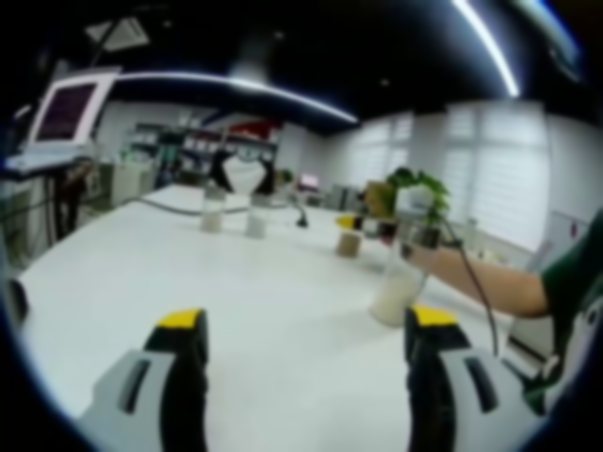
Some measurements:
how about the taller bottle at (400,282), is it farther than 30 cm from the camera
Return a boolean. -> False
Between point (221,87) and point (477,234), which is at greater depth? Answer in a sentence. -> Of point (221,87) and point (477,234), the more distant from the viewpoint is point (221,87).
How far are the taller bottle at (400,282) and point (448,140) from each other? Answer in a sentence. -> The taller bottle at (400,282) and point (448,140) are 293 cm apart.
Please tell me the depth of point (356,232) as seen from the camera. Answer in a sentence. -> The scene depth at point (356,232) is 42 cm.
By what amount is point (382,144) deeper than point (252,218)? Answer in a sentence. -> Along the depth axis, point (382,144) lies beyond point (252,218) by 300 cm.
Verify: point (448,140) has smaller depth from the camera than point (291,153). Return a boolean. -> True
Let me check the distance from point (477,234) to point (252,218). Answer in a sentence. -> The distance from point (477,234) to point (252,218) is 117 cm.
